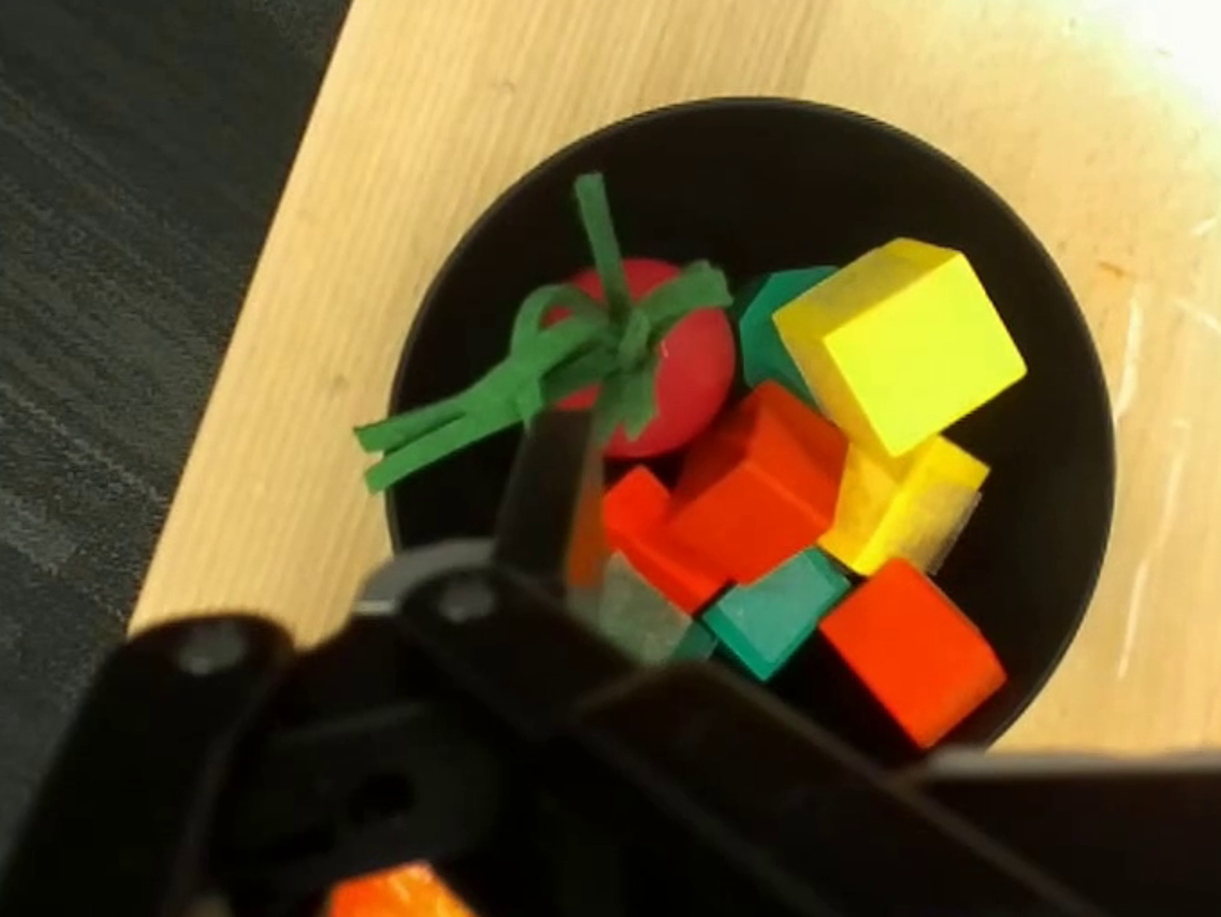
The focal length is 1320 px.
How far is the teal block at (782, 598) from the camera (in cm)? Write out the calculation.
Actual size ≈ 3.5 cm
Edges: (731, 651), (826, 555)
Apparent size = sqrt((826 - 731)^2 + (651 - 555)^2) = 135 px
Depth = focal length * actual size / apparent size = 1320 * 3.5 / 135 = 34.2 cm
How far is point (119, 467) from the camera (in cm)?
115.1
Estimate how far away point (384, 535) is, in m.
0.363
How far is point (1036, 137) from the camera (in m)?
0.396
